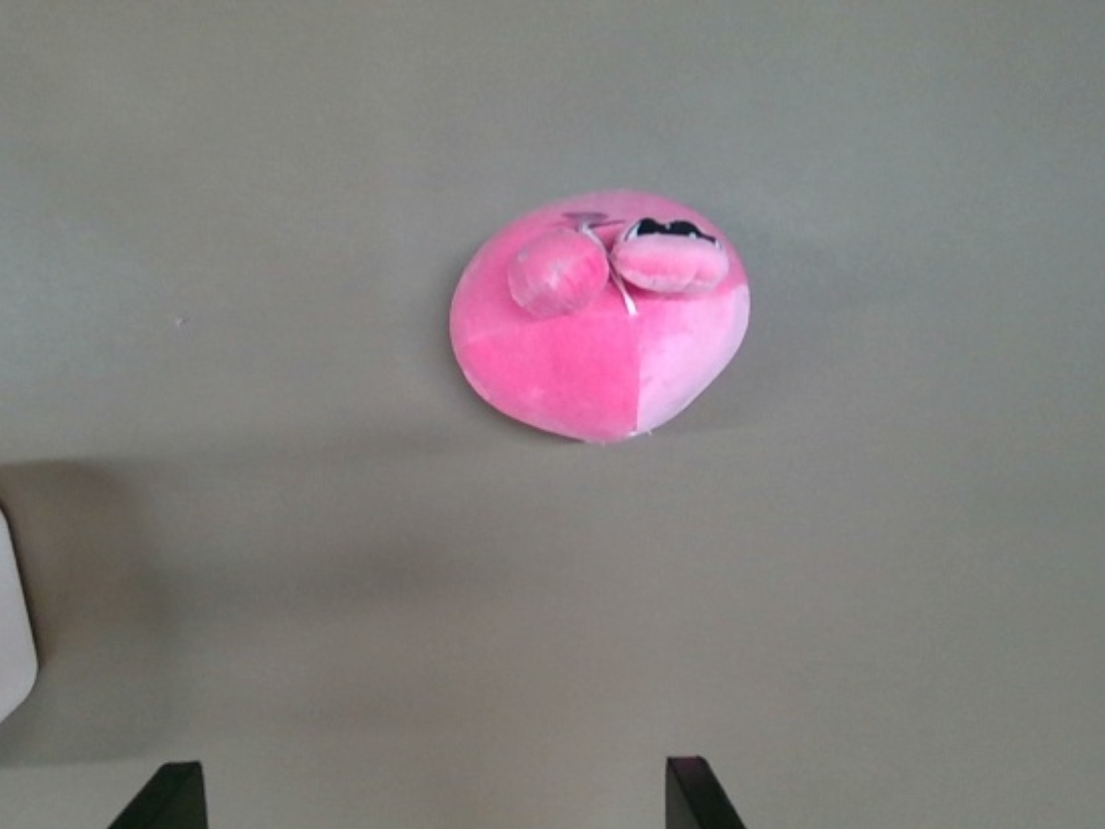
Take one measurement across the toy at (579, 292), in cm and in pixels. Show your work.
Actual size ≈ 15.4 cm
Edges: (511, 224), (689, 402)
Size in pixels = √((689 - 511)² + (402 - 224)²) = 252 px
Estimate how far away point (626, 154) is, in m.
0.540
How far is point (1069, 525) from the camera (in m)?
0.583
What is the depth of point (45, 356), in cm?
58.4
